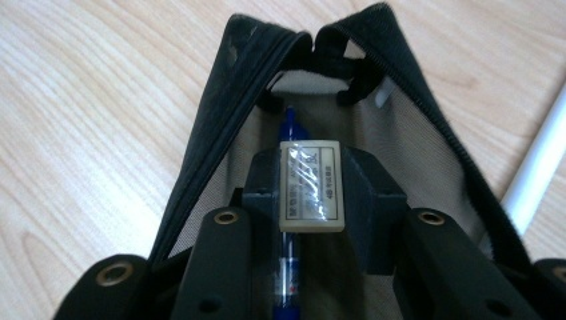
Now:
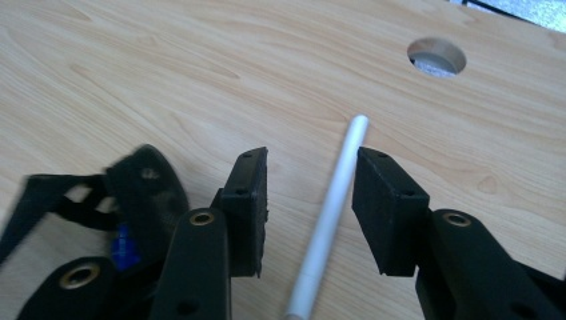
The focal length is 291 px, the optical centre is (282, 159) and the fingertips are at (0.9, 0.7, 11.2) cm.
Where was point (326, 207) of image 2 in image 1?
[537, 148]
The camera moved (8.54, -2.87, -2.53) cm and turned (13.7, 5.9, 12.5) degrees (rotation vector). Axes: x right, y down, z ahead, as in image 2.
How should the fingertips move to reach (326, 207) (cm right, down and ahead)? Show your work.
In image 1: (537, 148)
Lens distortion: small
With the camera's turn undone = (537, 148) rotated by (-13.7, -5.9, -12.5) degrees = (488, 168)
Shift in x = 488 - 326 = 162 px
Pixels from centre = 488 - 282 = 206 px
Depth = (focal length × move right - pixels from centre × move ahead) / shift = (291 × 8.54 - 206 × (-2.53)) / 162 = (2485.14 - (-521.18)) / 162 = 3006.32 / 162 = 18.6 cm
Right of the camera = (x - centre x) × depth / focal length = (326 - 282) × 18.6 / 291 = 2.8 cm
Down from the camera = (y - centre y) × depth / focal length = (207 - 159) × 18.6 / 291 = 3.1 cm
From the fingertips = (right, down, depth) - fingertips = (2.8, 3.1, 18.6) - (0.9, 0.7, 11.2) = (1.9, 2.4, 7.4) cm
Between the fingers? no
